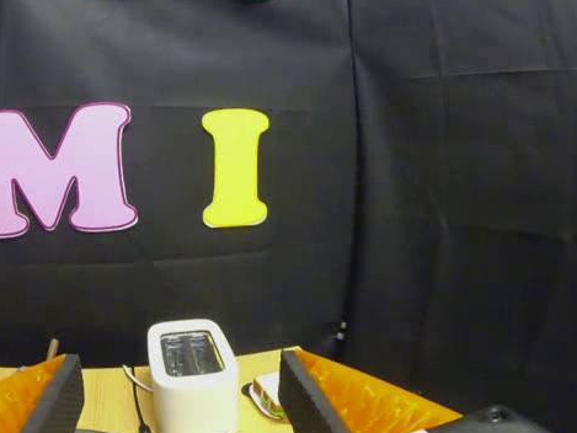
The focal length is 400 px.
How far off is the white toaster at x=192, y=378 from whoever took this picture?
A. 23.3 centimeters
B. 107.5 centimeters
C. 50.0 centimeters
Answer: C
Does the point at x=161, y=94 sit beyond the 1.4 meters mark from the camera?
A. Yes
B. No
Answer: B
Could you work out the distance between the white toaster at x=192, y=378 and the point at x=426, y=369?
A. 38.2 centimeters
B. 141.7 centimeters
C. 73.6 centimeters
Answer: C
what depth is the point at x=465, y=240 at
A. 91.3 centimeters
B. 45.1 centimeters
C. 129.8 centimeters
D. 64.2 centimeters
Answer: A
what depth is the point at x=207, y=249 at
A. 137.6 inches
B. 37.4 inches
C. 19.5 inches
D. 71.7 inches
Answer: B
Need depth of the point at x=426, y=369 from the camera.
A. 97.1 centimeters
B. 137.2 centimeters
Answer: A
